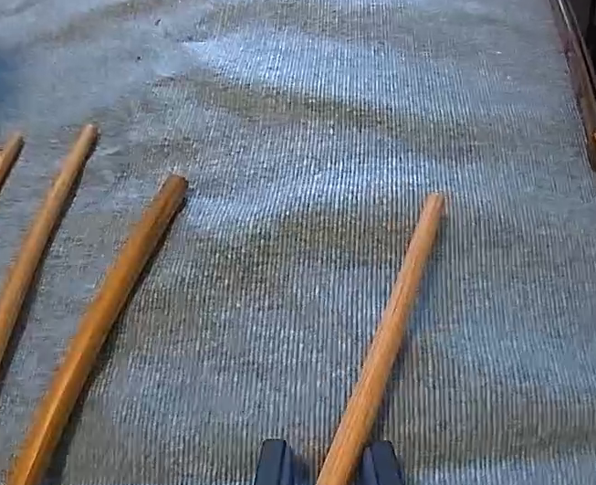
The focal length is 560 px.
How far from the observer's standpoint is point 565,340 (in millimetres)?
132

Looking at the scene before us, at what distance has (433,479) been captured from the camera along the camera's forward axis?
4.63 inches

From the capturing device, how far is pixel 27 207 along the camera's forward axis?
0.179m

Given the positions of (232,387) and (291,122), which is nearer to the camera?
(232,387)

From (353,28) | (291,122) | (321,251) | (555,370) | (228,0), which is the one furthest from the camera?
(228,0)

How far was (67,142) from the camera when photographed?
194mm

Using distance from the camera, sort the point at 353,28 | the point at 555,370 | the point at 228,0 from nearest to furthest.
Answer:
the point at 555,370 < the point at 353,28 < the point at 228,0

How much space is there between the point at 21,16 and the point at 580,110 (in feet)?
0.874

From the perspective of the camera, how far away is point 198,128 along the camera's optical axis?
0.613 feet

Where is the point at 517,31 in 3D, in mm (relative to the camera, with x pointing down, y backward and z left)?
(-86, -201, -85)

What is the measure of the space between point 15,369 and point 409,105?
149 millimetres

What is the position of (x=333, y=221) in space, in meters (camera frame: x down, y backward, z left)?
(-0.006, -0.159, -0.010)

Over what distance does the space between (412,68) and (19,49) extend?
7.18 inches

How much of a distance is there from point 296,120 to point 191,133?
3.5 centimetres

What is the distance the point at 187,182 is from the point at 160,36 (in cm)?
9.0

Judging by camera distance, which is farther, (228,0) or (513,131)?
(228,0)

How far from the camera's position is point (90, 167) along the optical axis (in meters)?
0.184

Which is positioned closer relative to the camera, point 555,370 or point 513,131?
point 555,370

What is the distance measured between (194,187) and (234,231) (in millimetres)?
23

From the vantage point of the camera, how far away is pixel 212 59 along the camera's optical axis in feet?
0.675

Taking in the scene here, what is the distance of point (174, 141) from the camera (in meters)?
0.185

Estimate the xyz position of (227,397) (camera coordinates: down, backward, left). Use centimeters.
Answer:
(3.8, -13.5, 1.8)

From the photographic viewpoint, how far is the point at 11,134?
20.2 centimetres
